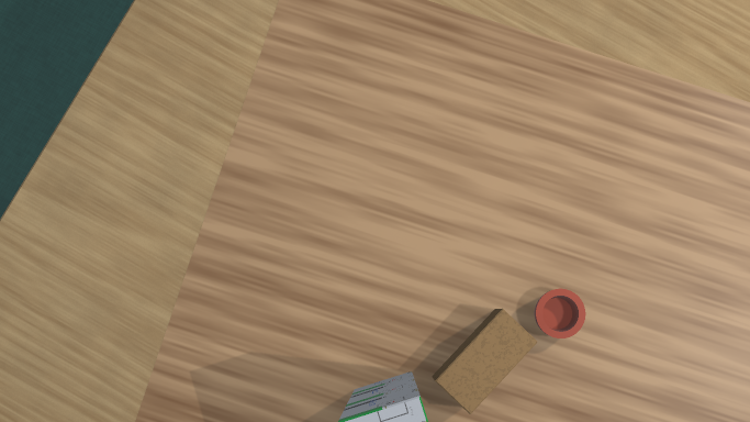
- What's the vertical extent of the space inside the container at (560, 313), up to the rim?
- about 13 mm
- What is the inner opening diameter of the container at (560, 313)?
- about 24 mm
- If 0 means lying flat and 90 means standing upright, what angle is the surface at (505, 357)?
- about 0°
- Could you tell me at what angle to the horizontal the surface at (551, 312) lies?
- about 0°
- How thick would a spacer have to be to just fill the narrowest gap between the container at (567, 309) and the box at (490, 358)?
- about 10 mm
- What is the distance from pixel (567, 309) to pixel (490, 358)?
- about 73 mm
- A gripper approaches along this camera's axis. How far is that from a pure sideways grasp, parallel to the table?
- about 82°
